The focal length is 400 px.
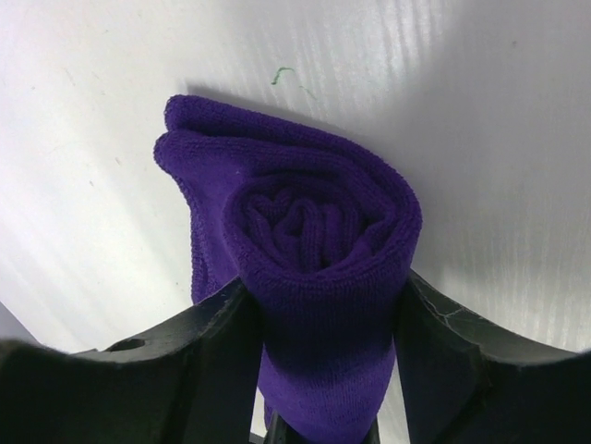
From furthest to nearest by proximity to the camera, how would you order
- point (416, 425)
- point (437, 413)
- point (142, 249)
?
point (142, 249) → point (416, 425) → point (437, 413)

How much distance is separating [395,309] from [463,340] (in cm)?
5.1

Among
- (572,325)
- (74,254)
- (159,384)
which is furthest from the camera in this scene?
(74,254)

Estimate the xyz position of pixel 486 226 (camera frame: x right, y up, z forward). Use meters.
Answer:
(0.063, -0.001, 0.127)

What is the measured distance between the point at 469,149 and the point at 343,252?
0.049 metres

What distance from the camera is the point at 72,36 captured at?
182 mm

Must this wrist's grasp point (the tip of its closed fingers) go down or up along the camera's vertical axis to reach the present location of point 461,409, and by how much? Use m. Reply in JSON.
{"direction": "down", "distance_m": 0.017}

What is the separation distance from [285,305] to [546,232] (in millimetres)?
83

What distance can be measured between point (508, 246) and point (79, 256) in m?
0.319

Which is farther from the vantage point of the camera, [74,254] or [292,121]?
[74,254]

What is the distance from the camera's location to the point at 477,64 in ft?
0.333

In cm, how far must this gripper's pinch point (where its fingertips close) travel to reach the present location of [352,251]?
3.4

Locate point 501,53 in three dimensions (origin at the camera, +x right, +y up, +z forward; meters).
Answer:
(0.053, 0.043, 0.097)

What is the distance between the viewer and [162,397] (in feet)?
0.209

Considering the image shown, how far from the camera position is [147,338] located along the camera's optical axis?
0.082m

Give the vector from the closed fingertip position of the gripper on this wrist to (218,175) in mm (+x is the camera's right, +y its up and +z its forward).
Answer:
(-40, 35, 4)

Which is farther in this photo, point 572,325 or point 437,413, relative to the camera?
point 572,325

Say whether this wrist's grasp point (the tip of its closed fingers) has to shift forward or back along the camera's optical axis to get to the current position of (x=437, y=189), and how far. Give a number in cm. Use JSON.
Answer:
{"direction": "back", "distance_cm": 2.0}

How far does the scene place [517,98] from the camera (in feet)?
0.331

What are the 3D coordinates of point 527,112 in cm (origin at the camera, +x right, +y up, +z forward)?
(6.2, 2.9, 10.1)

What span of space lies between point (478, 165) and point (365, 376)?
0.078 m

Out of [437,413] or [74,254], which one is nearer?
[437,413]

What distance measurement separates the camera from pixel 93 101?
20.2cm

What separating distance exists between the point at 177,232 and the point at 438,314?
173 millimetres

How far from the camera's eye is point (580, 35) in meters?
0.086

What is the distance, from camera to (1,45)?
21.6cm

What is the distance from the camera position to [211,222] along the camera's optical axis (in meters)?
0.174
